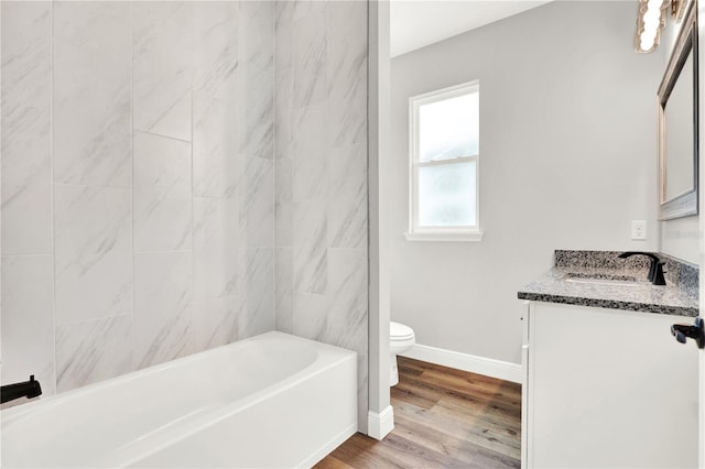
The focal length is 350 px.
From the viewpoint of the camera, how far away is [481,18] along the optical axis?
104 inches

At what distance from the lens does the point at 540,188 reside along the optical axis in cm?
248

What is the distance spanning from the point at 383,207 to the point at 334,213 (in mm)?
298

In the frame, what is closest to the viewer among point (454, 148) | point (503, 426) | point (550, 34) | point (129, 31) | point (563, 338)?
point (563, 338)

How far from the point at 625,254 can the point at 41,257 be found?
8.61 feet

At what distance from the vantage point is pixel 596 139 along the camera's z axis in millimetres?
2279

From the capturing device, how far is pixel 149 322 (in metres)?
1.72

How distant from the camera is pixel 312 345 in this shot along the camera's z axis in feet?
6.63

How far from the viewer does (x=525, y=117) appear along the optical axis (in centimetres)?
253

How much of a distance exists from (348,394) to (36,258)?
1.50 m

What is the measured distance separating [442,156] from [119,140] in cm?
232

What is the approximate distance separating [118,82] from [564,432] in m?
2.27

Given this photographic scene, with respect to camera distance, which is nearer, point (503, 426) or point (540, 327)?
point (540, 327)

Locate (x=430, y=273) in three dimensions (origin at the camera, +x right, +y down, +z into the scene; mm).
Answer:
(655, 330, 2994)

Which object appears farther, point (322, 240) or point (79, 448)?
point (322, 240)

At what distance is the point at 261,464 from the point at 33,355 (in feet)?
3.20

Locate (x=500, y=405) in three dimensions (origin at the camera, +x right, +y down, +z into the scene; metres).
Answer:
(0.93, 1.07, 2.22)

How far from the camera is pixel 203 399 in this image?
1.78 m

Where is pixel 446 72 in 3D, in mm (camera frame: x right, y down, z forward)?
(774, -1335, 2916)

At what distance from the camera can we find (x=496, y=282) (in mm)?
2662

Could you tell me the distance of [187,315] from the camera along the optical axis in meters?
1.87

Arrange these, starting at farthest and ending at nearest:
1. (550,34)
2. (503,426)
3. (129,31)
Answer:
(550,34), (503,426), (129,31)
